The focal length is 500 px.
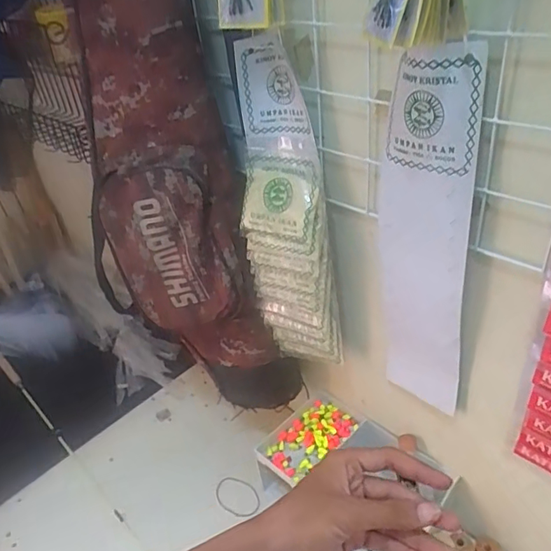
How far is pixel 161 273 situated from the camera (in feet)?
2.058

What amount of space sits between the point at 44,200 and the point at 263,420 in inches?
28.17

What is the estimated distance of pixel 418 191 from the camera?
0.443 meters

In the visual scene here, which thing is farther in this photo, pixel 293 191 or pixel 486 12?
pixel 293 191

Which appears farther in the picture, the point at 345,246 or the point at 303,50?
the point at 345,246

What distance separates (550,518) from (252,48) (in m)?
0.589

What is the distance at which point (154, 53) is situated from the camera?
1.735ft

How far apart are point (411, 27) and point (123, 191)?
0.375 meters

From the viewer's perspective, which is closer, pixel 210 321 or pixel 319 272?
pixel 319 272

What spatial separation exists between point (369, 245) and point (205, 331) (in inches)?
10.26

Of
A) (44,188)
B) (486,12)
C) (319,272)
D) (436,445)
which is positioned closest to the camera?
(486,12)

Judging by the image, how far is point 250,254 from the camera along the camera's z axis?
0.599m

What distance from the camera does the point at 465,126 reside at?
1.273ft

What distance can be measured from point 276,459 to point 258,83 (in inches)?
19.30

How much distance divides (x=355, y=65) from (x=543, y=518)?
52.4 centimetres

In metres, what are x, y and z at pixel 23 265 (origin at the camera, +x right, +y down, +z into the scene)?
(-0.616, -0.024, 1.231)

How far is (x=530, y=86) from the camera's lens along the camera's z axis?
1.203 ft

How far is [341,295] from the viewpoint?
0.622 meters

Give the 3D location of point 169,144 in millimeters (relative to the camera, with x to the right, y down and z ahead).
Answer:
(-119, -146, 564)

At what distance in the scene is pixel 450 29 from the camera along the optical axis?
35.3 centimetres

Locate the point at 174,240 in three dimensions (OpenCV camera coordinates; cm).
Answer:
(-12.0, -4.2, 60.0)

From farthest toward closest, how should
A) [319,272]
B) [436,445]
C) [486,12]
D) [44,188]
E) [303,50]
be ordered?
[44,188] → [436,445] → [319,272] → [303,50] → [486,12]

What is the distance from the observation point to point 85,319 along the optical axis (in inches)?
41.62
